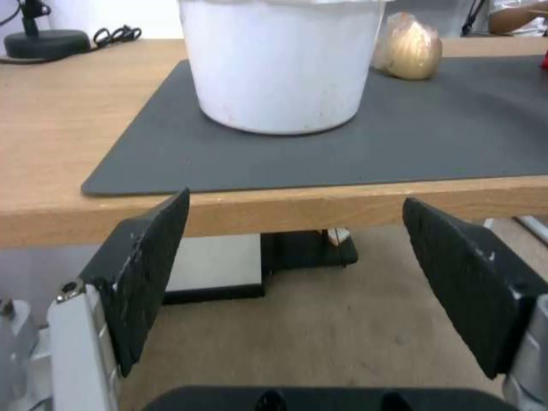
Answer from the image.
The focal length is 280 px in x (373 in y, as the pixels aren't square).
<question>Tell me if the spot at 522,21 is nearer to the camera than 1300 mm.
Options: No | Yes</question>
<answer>No</answer>
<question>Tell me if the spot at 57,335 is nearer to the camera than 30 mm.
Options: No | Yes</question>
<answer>No</answer>
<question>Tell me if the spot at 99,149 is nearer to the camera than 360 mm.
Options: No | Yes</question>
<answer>Yes</answer>
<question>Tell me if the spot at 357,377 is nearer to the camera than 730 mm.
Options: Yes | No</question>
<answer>No</answer>
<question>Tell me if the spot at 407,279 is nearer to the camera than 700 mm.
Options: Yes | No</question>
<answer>No</answer>
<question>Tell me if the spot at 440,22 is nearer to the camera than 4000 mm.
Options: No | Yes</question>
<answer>Yes</answer>
